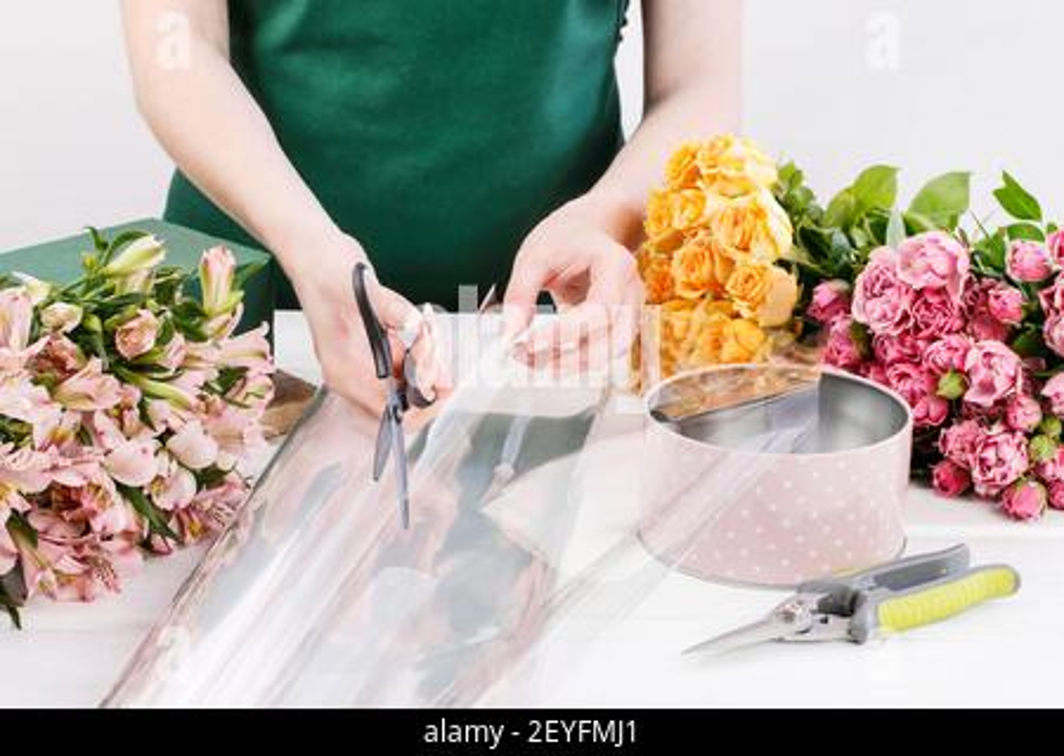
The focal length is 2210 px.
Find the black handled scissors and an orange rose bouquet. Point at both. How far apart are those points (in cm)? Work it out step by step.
Black handled scissors: pixel (396, 390), depth: about 139.8 cm
Orange rose bouquet: pixel (715, 261), depth: about 150.8 cm
Difference in the image plane: about 22.9 cm
Depth difference = 150.8 - 139.8 = 11.0 cm
Total distance = sqrt(difference in the image plane^2 + depth difference^2) = sqrt(22.9^2 + 11.0^2) = 25.4 cm
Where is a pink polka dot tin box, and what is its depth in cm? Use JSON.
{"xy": [774, 473], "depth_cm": 128.9}
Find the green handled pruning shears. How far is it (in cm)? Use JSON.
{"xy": [876, 601], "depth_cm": 126.2}
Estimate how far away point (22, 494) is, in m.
1.287
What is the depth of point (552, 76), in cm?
195.0
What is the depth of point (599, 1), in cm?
196.3
